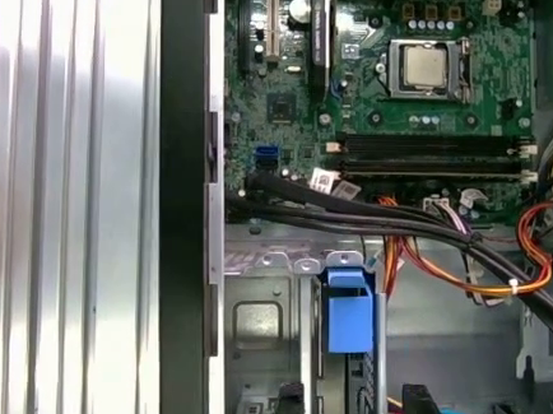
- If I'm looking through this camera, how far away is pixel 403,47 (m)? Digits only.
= 0.376
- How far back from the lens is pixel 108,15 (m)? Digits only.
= 0.402
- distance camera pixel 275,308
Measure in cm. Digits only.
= 38.9
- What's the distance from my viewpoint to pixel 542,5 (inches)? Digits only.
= 14.7
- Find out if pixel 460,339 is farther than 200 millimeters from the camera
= Yes.
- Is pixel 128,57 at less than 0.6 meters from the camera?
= Yes.
